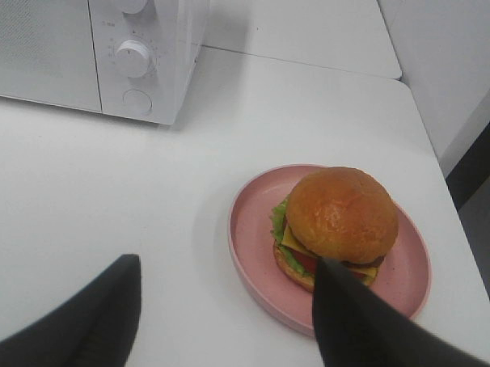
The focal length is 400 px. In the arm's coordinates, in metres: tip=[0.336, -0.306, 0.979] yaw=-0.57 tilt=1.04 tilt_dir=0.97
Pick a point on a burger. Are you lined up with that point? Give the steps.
Burger: at (340, 213)
Where the gripper would land if lowered straight down: below the picture
Gap right in the picture ≈ 0.102 m
Gap up in the picture ≈ 0.130 m
Picture right, in the arm's axes = (cos(yaw), sin(yaw)) = (cos(-0.57), sin(-0.57)) = (0.842, -0.540)
Picture up, in the arm's axes = (-sin(yaw), cos(yaw)) = (0.540, 0.842)
Move = gap right × picture right + gap up × picture up = 0.102 × (0.842, -0.540) + 0.130 × (0.540, 0.842) = (0.156, 0.054) m
Goal = tip + move = (0.336, -0.306) + (0.156, 0.054) = (0.492, -0.252) m
Distance to move = √(0.156² + 0.054²) = 0.165 m
Lined up (within 0.02 m)? 0.165 ≥ 0.02, so no
